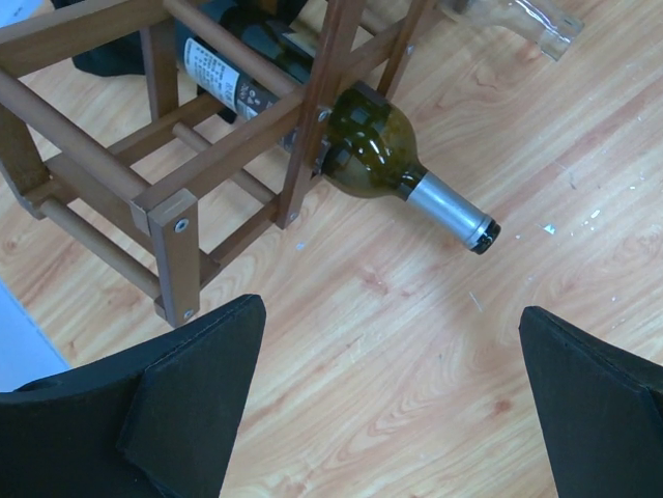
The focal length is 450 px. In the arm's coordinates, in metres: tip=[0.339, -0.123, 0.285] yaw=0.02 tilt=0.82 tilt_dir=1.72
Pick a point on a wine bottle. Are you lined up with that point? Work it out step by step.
Wine bottle: pixel (556, 31)
Going straight down, the gripper lands at: (432, 255)
Error right in the picture ≈ 0.089 m
Error up in the picture ≈ 0.167 m
Picture right, in the arm's axes = (cos(yaw), sin(yaw)) = (cos(0.02), sin(0.02)) = (1.000, 0.020)
Picture up, in the arm's axes = (-sin(yaw), cos(yaw)) = (-0.020, 1.000)
Move = error right × picture right + error up × picture up = 0.089 × (1.000, 0.020) + 0.167 × (-0.020, 1.000) = (0.086, 0.169) m
Target = tip + move = (0.339, -0.123) + (0.086, 0.169) = (0.425, 0.046) m
Length of the move = √(0.086² + 0.169²) = 0.190 m
Lined up (within 0.02 m)? 0.190 ≥ 0.02, so no
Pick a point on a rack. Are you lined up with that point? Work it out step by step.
Rack: pixel (150, 210)
Going straight down, the gripper lands at: (432, 255)
Error right in the picture ≈ -0.102 m
Error up in the picture ≈ 0.032 m
Picture right, in the arm's axes = (cos(yaw), sin(yaw)) = (cos(0.02), sin(0.02)) = (1.000, 0.020)
Picture up, in the arm's axes = (-sin(yaw), cos(yaw)) = (-0.020, 1.000)
Move = error right × picture right + error up × picture up = -0.102 × (1.000, 0.020) + 0.032 × (-0.020, 1.000) = (-0.103, 0.030) m
Target = tip + move = (0.339, -0.123) + (-0.103, 0.030) = (0.236, -0.093) m
Length of the move = √((-0.103)² + 0.030²) = 0.107 m
Lined up (within 0.02 m)? 0.107 ≥ 0.02, so no
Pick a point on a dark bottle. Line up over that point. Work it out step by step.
Dark bottle: pixel (370, 165)
Going straight down, the gripper lands at: (432, 255)
Error right in the picture ≈ -0.040 m
Error up in the picture ≈ 0.069 m
Picture right, in the arm's axes = (cos(yaw), sin(yaw)) = (cos(0.02), sin(0.02)) = (1.000, 0.020)
Picture up, in the arm's axes = (-sin(yaw), cos(yaw)) = (-0.020, 1.000)
Move = error right × picture right + error up × picture up = -0.040 × (1.000, 0.020) + 0.069 × (-0.020, 1.000) = (-0.041, 0.068) m
Target = tip + move = (0.339, -0.123) + (-0.041, 0.068) = (0.298, -0.055) m
Length of the move = √((-0.041)² + 0.068²) = 0.079 m
Lined up to begin with (within 0.02 m)? 0.079 ≥ 0.02, so no
